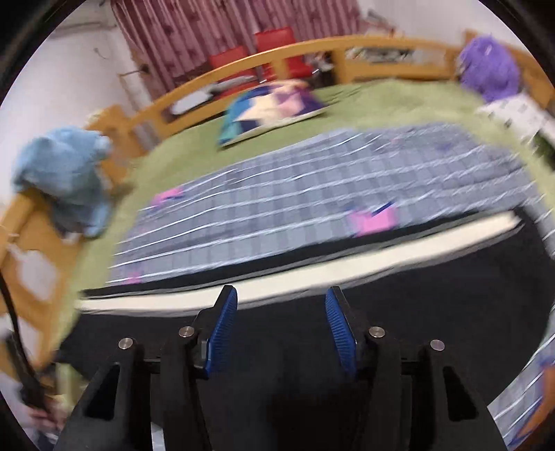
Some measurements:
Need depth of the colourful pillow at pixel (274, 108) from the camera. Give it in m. 0.577m.
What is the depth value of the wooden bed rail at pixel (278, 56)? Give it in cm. 65.1cm.
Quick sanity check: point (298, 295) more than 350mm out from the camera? No.
